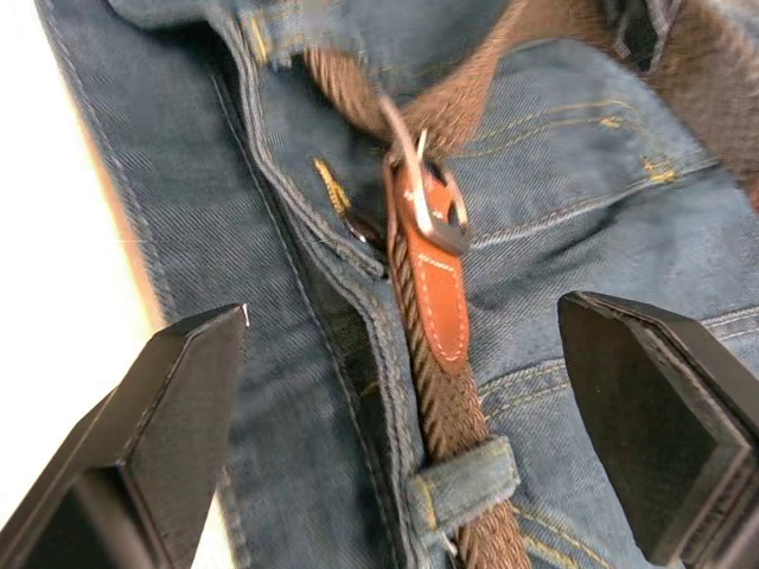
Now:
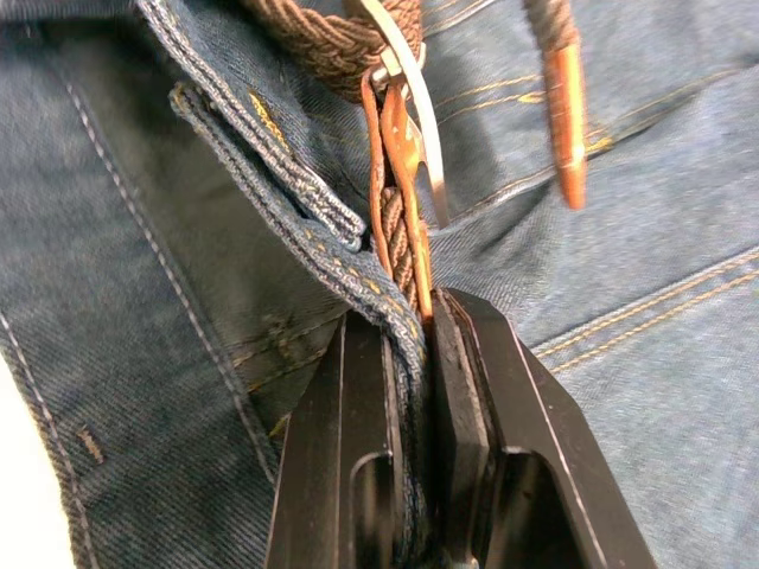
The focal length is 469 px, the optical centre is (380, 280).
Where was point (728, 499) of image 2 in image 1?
hidden
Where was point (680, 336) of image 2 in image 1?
hidden
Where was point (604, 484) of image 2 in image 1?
on the gripper
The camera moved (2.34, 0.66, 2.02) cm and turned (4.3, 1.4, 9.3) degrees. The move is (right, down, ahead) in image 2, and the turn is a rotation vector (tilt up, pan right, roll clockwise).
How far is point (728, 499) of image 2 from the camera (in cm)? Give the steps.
Match in image 1: hidden, so can't triangulate
Depth ~ 14.6 cm
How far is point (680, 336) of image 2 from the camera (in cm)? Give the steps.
Match in image 1: hidden, so can't triangulate
Depth ~ 15.8 cm
